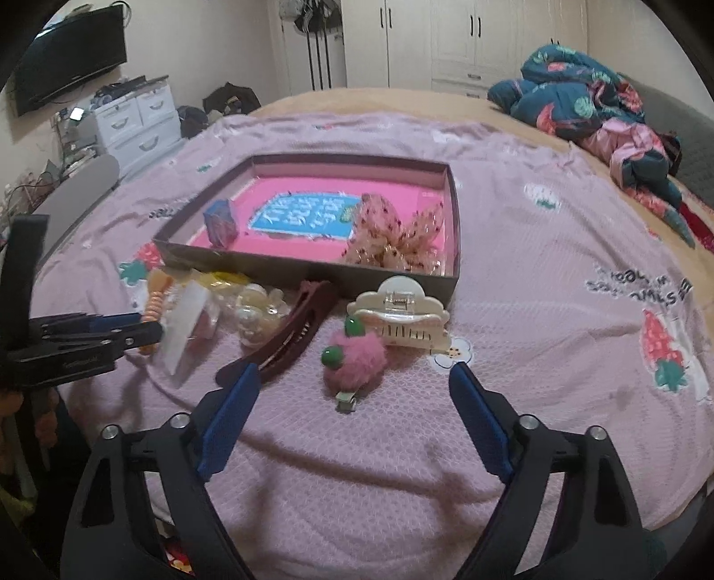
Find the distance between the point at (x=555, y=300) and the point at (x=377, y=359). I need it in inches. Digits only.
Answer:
6.9
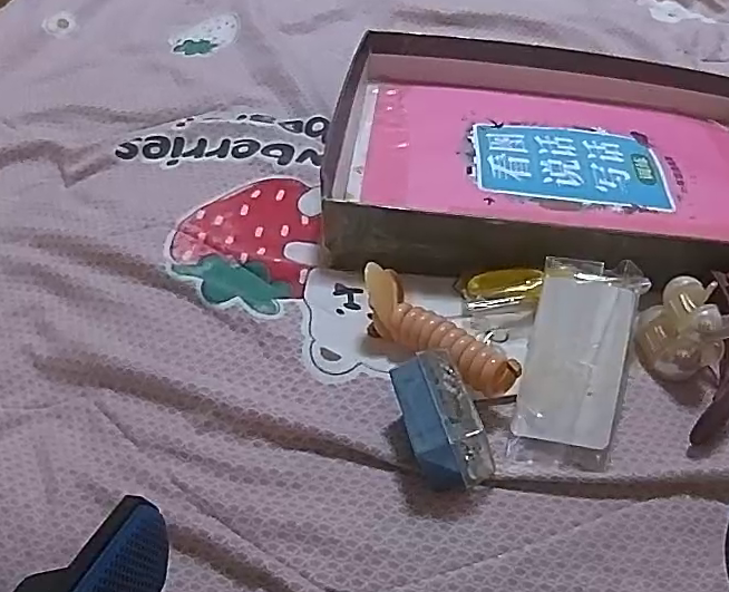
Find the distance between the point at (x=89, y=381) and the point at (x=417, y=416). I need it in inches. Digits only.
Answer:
5.6
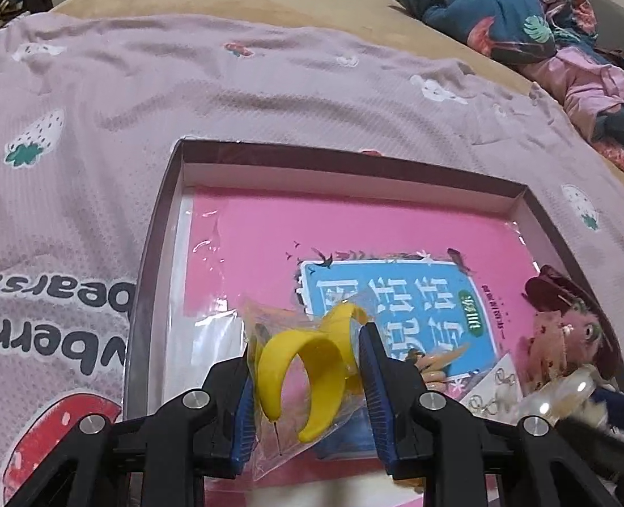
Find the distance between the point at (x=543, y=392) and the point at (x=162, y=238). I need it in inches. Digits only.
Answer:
7.9
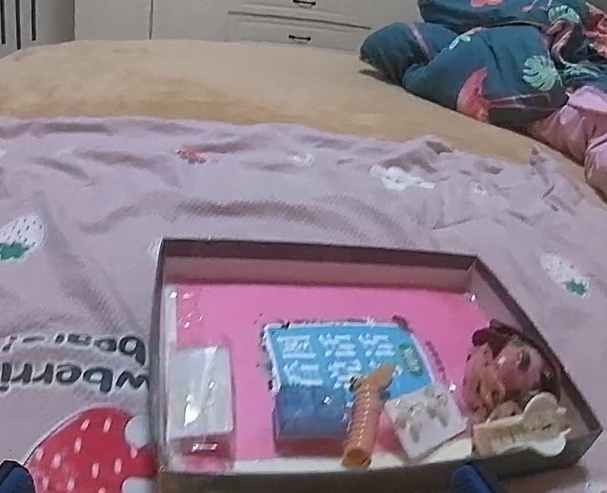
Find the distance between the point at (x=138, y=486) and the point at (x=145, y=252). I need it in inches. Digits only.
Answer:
9.1
